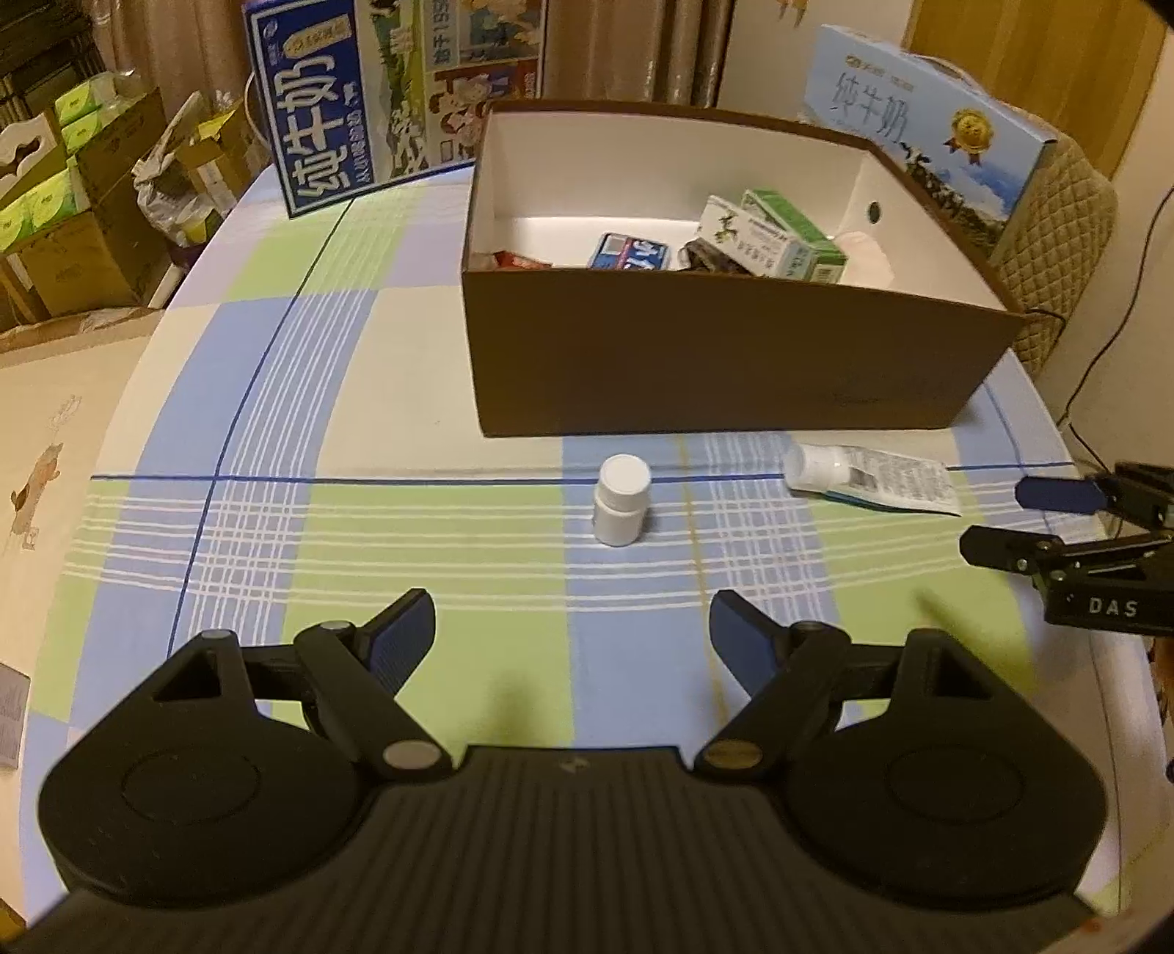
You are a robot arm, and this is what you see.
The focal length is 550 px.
Question: Could a parallel gripper set to 1 cm close around the small white bottle seen at 625,478?
Answer: No

Question: Compute the depth of the small white bottle seen at 625,478 in camera coordinates. (in cm) Number only.
Answer: 25.9

Question: Tell me how far into the scene the brown box seen at 572,349 sits, measured from the camera. (in cm) Number only.
Answer: 26.4

Question: Based on this photo, what's the distance between the brown box seen at 572,349 and the small white bottle seen at 625,478 in cm? Number only.
Answer: 6.8

